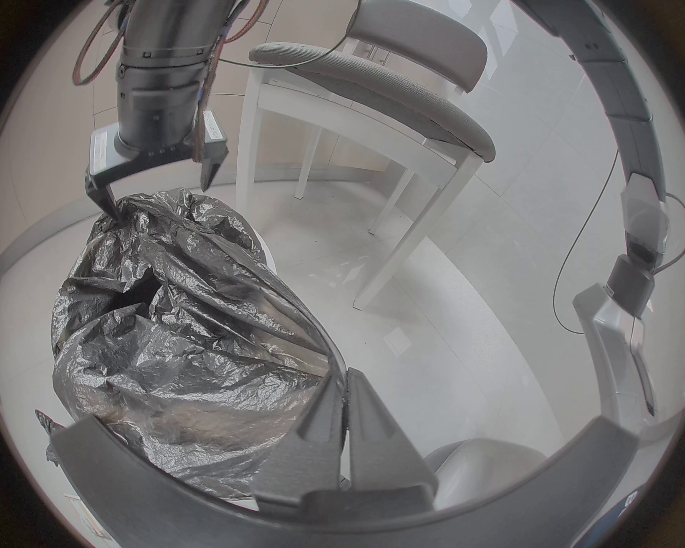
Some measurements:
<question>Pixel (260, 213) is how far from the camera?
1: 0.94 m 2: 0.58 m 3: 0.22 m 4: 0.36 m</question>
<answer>2</answer>
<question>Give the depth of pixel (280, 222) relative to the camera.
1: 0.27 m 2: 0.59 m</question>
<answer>2</answer>
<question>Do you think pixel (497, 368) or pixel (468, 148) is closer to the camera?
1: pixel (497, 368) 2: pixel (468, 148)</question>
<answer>2</answer>
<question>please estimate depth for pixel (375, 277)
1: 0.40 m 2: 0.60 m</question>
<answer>1</answer>
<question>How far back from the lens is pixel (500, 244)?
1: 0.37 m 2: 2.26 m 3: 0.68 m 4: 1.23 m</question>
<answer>3</answer>
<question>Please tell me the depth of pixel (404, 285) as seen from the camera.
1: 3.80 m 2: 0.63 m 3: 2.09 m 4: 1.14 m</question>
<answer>2</answer>
